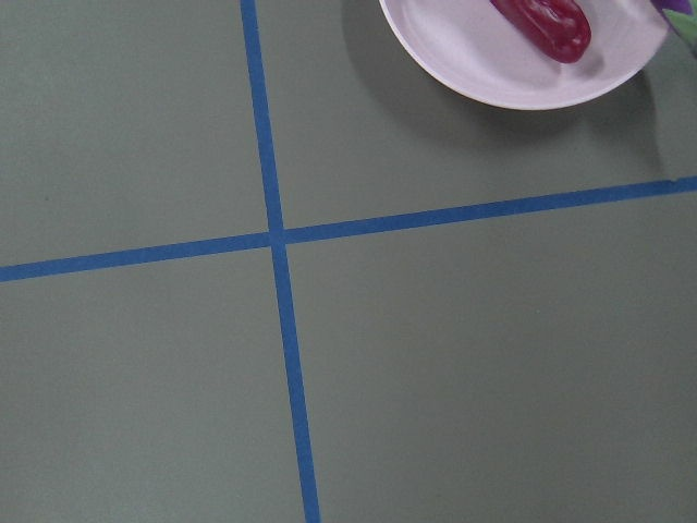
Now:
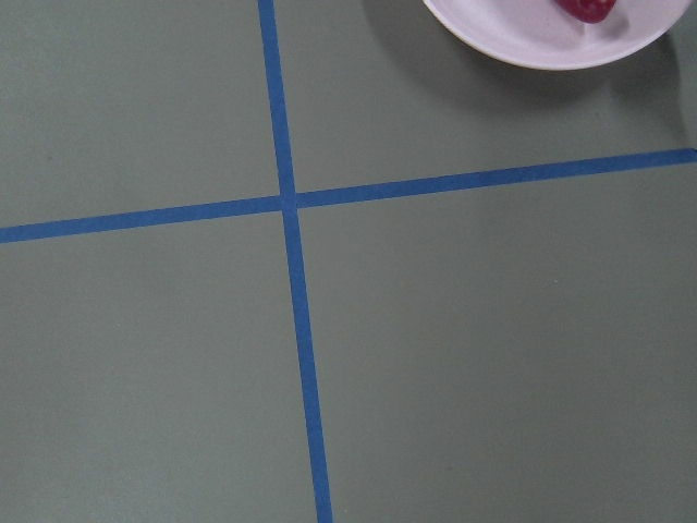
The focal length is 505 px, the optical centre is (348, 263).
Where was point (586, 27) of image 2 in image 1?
[562, 67]
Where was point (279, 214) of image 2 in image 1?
[268, 249]
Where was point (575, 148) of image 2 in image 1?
[555, 183]
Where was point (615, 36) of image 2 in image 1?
[591, 75]
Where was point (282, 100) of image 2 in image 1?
[270, 141]
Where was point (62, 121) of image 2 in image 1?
[59, 163]
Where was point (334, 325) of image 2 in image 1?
[323, 358]
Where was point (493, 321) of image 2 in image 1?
[478, 353]
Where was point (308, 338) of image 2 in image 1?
[298, 371]
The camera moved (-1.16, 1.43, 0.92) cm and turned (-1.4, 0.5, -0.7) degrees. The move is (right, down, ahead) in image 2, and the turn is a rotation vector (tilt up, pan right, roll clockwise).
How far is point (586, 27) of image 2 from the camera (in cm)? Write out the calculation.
In image 1: (562, 67)
Lens distortion: small
Without the rotation = (562, 67) rotated by (1.4, -0.5, 0.7) degrees = (561, 56)
Parallax in y = 56 - 27 = 29 px
Pixels from centre = 56 - 263 = -207 px
Depth = (focal length · move down - pixels from centre · move ahead) / parallax = (505 · 1.43 - (-207) · 0.92) / 29 = (722.15 - (-190.44)) / 29 = 912.59 / 29 = 31.5 cm
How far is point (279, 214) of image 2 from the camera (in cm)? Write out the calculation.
In image 1: (268, 249)
Lens distortion: small
Without the rotation = (268, 249) rotated by (1.4, -0.5, 0.7) degrees = (264, 236)
Parallax in y = 236 - 214 = 22 px
Pixels from centre = 236 - 263 = -27 px
Depth = (focal length · move down - pixels from centre · move ahead) / parallax = (505 · 1.43 - (-27) · 0.92) / 22 = (722.15 - (-24.84)) / 22 = 746.99 / 22 = 34.0 cm
